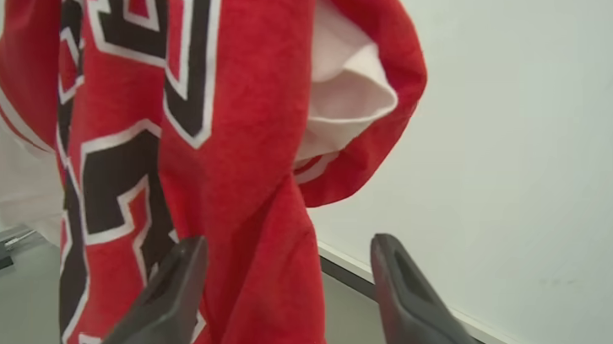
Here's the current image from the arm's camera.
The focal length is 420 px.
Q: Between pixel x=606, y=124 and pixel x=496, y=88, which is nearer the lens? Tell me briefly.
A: Pixel x=606, y=124 is closer to the camera.
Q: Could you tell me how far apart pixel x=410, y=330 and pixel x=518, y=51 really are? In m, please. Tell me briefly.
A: 0.520 metres or so.
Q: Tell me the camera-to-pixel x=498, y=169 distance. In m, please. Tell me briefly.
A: Around 0.560 metres.
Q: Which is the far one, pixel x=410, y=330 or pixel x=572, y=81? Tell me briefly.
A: That would be pixel x=572, y=81.
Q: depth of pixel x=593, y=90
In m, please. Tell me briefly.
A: 0.468 metres from the camera.
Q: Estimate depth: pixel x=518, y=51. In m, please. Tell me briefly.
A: Somewhere near 0.510 metres.
